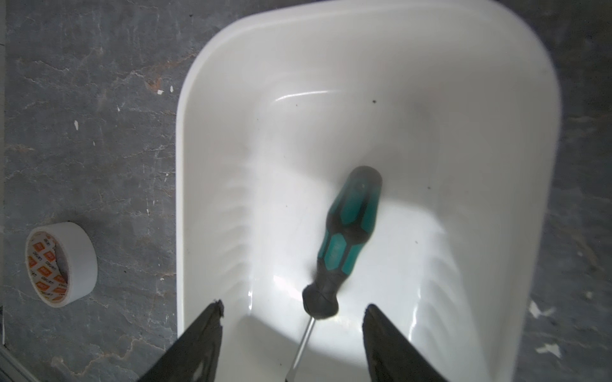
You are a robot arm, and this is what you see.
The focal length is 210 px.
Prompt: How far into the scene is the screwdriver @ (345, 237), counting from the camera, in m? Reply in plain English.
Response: From the lens, the screwdriver @ (345, 237) is about 0.131 meters away.

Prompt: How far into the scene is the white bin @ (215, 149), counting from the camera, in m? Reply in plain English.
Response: From the lens, the white bin @ (215, 149) is about 0.133 meters away.

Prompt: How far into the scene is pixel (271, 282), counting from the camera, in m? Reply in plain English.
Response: From the lens, pixel (271, 282) is about 0.177 meters away.

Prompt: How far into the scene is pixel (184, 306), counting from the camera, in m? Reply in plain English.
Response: From the lens, pixel (184, 306) is about 0.131 meters away.

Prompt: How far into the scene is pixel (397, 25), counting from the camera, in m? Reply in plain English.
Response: From the lens, pixel (397, 25) is about 0.086 meters away.

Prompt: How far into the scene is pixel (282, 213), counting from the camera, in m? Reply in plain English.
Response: From the lens, pixel (282, 213) is about 0.168 meters away.

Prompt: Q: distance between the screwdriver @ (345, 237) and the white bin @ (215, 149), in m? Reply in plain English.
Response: The real-world distance between the screwdriver @ (345, 237) and the white bin @ (215, 149) is approximately 0.095 meters.

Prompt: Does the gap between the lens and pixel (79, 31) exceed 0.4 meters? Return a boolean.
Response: false

